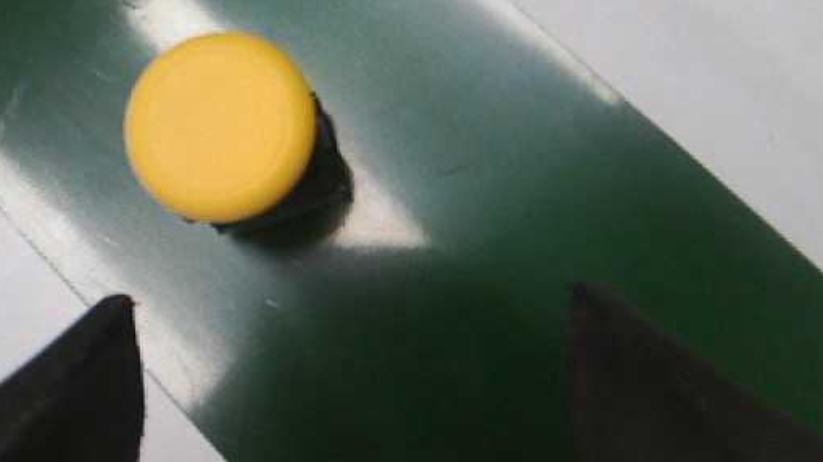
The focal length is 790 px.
grip width for the yellow button - 3.6 cm
